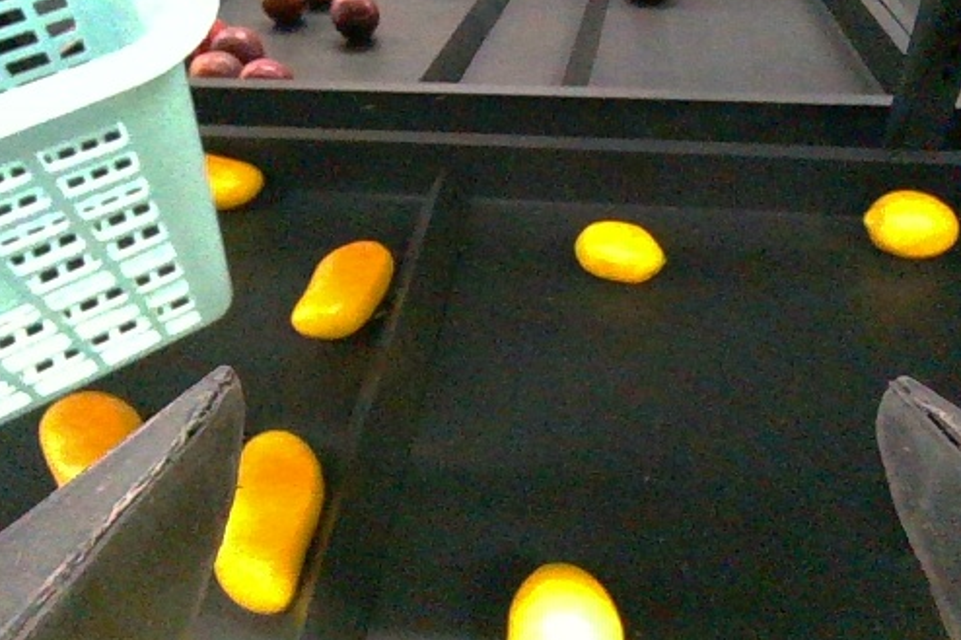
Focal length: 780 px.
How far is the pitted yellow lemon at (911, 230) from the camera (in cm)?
81.5
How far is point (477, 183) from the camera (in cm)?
88.2
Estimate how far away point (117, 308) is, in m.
0.320
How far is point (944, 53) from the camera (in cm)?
77.5
